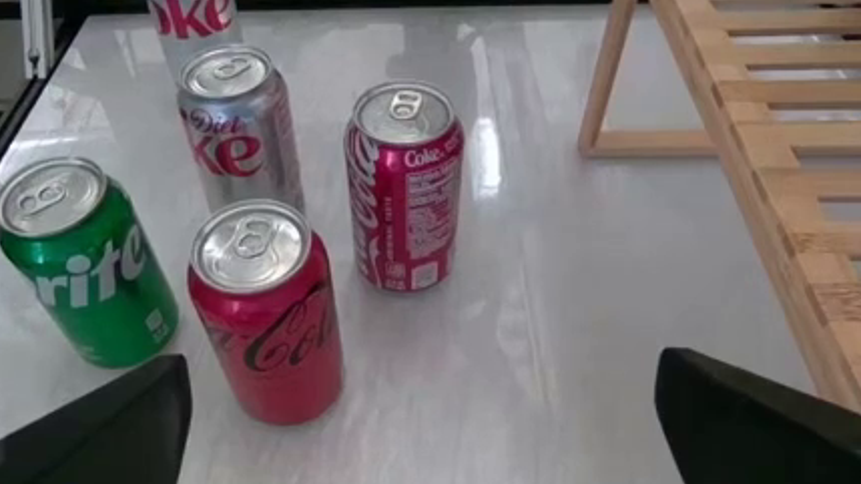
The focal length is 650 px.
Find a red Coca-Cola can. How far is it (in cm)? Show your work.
Location: (261, 298)
Endpoints: (203, 322), (334, 303)
Size in the image = √((334 − 203)² + (322 − 303)²) = 132 px
Real size ≈ 6.1 cm
Distance = focal length × real size ÷ size in the image = 650 × 6.1 ÷ 132 = 30.0 cm
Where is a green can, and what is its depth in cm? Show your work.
Location: (71, 233)
Endpoints: (38, 299), (138, 225)
Size in the image = √((138 − 38)² + (299 − 225)²) = 124 px
Real size ≈ 6.3 cm
Distance = focal length × real size ÷ size in the image = 650 × 6.3 ÷ 124 = 33.0 cm
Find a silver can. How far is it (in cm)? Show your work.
Location: (235, 109)
Endpoints: (190, 141), (291, 125)
Size in the image = √((291 − 190)² + (141 − 125)²) = 102 px
Real size ≈ 6.1 cm
Distance = focal length × real size ÷ size in the image = 650 × 6.1 ÷ 102 = 38.9 cm
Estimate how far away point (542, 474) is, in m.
0.344
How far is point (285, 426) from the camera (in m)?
0.370
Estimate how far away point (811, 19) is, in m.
0.298
